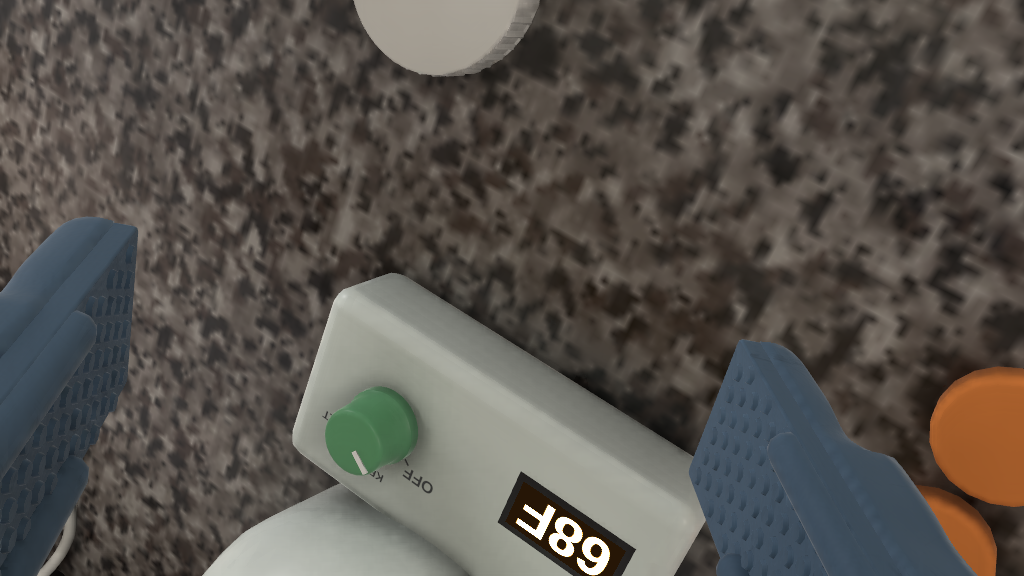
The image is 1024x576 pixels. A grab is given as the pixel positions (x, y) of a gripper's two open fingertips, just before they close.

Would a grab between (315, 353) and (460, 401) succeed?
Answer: No

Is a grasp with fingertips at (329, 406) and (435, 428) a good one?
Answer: Yes

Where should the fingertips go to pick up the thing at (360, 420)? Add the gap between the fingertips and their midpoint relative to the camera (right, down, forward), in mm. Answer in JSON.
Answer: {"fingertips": [[329, 411], [436, 440]], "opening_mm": 46, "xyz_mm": [-46, 48, 331]}

